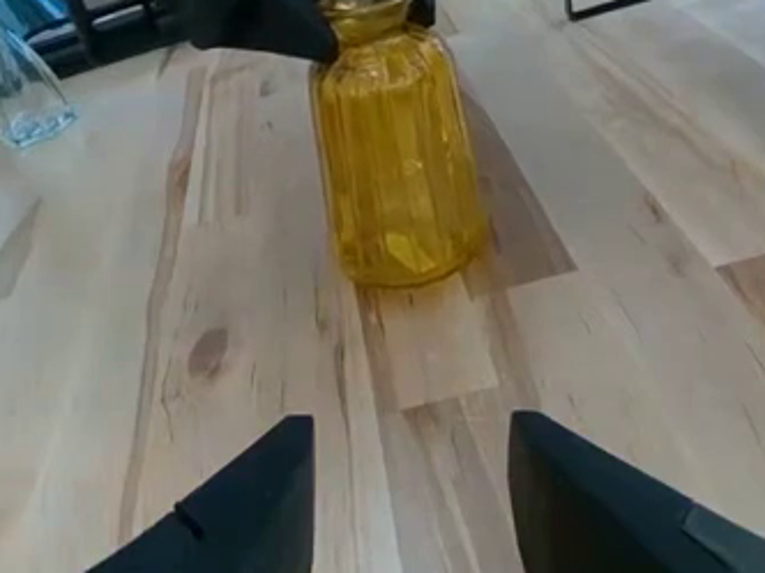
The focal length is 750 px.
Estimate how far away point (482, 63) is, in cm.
46.9
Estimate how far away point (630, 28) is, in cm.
45.0
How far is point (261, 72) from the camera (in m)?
0.558
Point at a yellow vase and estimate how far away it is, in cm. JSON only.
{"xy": [408, 222], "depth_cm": 28.7}
